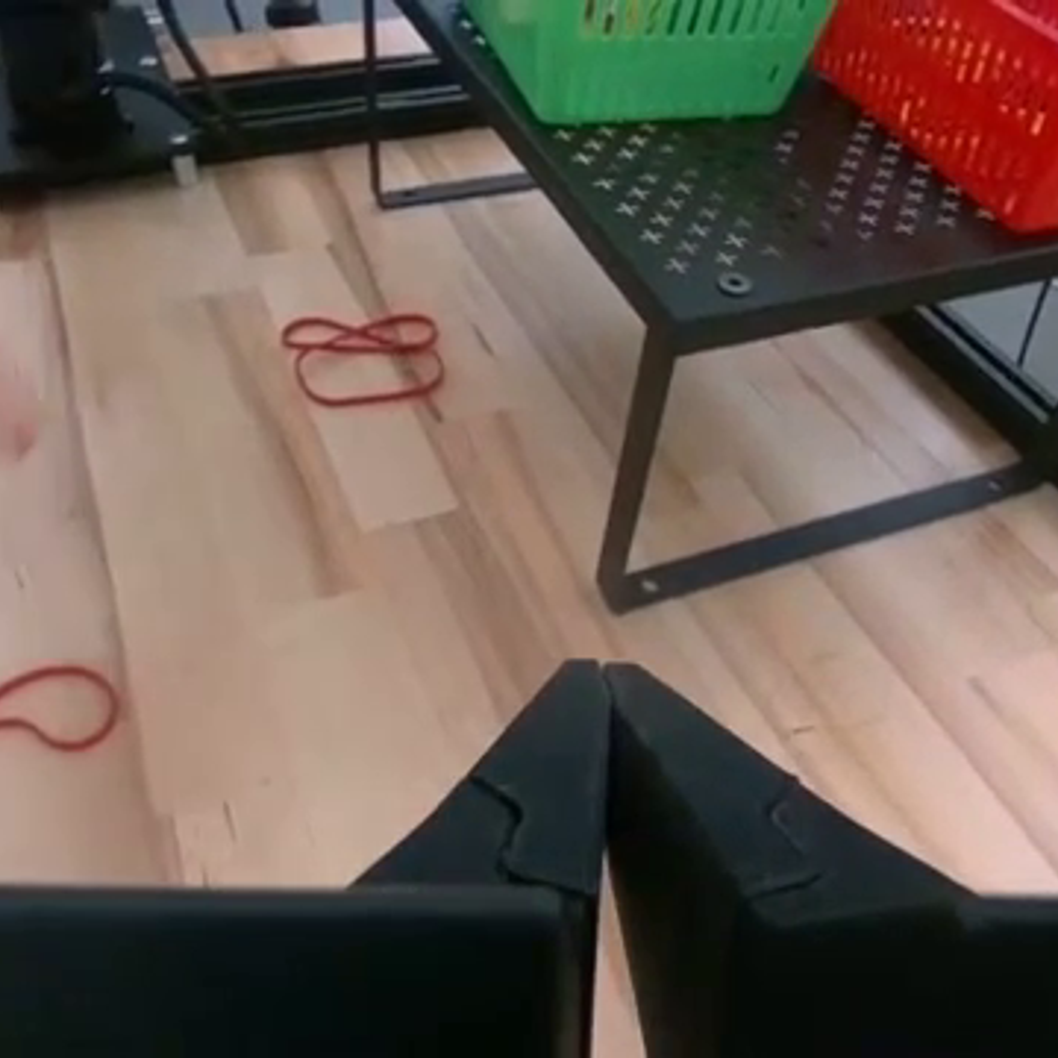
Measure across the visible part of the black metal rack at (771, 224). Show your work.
Physical size ≈ 18.8 cm
Edge pixels: (712, 583), (825, 87)
Size in the image = √((825 − 712)² + (583 − 87)²) = 509 px
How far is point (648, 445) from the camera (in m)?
0.291
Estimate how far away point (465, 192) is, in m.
0.551
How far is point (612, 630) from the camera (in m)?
0.351
